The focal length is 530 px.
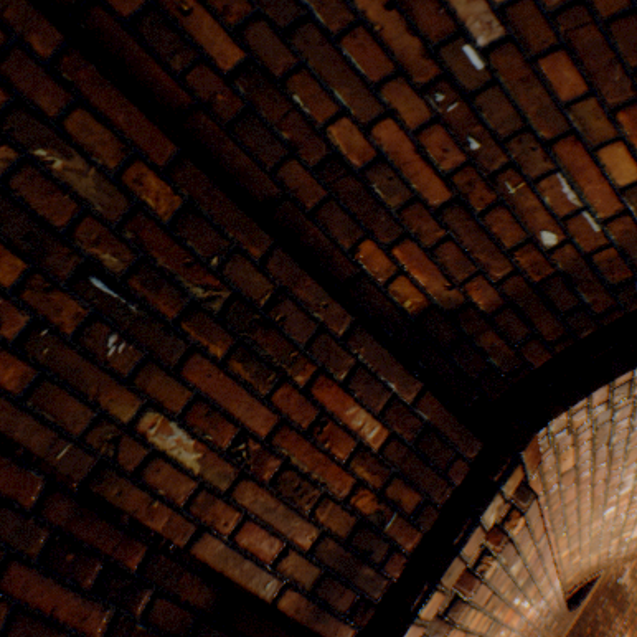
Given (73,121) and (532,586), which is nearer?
(73,121)

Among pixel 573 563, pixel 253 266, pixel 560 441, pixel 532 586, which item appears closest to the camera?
pixel 253 266

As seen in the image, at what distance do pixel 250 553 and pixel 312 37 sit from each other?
1.45m

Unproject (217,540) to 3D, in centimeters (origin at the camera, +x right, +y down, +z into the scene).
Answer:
(-29, 62, 149)

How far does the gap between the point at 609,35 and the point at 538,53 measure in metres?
0.18

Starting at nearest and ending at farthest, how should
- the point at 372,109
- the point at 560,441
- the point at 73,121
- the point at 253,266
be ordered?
the point at 73,121 → the point at 253,266 → the point at 372,109 → the point at 560,441

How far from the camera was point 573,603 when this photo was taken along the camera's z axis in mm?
6939

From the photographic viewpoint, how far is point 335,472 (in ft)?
5.43

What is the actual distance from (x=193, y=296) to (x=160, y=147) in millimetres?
385

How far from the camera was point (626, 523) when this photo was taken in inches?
181

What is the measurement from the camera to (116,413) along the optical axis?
50.9 inches

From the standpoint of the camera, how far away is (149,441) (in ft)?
4.42

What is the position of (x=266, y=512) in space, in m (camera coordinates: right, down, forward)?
(-0.16, 0.56, 1.55)

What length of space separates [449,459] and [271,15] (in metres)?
1.47

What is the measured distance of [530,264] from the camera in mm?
1862

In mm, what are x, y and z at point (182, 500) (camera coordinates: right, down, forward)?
(-376, 490, 1419)

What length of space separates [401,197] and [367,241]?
168mm

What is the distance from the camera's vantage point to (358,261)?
5.48 ft

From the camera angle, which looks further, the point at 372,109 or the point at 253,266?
the point at 372,109

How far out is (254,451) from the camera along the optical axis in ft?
4.94

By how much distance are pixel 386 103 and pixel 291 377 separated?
0.83 m

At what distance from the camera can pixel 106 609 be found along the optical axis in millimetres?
1412

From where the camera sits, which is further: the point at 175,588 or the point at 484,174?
the point at 484,174
